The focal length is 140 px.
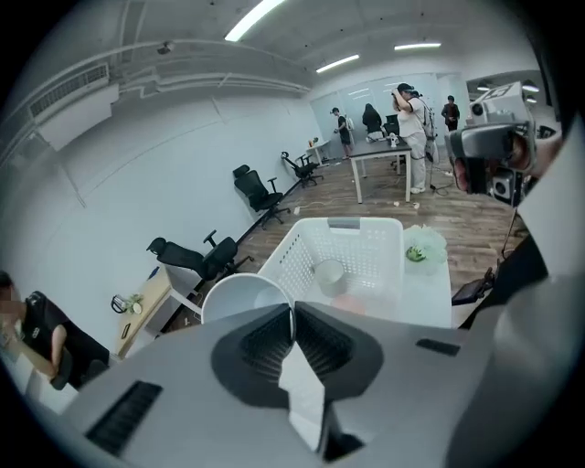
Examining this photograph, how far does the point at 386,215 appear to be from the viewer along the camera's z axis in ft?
5.46

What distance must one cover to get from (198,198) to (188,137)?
1.04 metres

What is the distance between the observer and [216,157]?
205.4 cm

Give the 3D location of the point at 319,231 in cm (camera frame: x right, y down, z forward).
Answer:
(7.5, -0.9, 37.5)

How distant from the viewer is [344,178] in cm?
307.6

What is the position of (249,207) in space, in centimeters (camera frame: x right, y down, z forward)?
(-85.8, -55.3, 272.4)

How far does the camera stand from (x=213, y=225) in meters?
2.17

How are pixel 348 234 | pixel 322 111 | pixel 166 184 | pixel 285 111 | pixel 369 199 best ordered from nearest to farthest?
pixel 348 234 → pixel 166 184 → pixel 369 199 → pixel 285 111 → pixel 322 111

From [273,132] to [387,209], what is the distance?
3135 mm

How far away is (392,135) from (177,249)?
3.08 meters

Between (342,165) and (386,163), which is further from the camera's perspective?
(342,165)

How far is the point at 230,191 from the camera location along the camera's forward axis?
235.7 centimetres

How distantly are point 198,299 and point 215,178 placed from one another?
1984 millimetres

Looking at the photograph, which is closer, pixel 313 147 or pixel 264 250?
pixel 264 250

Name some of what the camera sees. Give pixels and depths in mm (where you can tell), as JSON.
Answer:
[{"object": "basket", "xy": [301, 252], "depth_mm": 399}, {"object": "pale grey cup", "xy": [328, 271], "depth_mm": 364}, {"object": "white cup", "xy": [240, 297]}]

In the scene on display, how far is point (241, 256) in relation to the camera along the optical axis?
2.24 m

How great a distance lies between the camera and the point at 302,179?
3.90 meters

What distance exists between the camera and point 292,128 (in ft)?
11.61
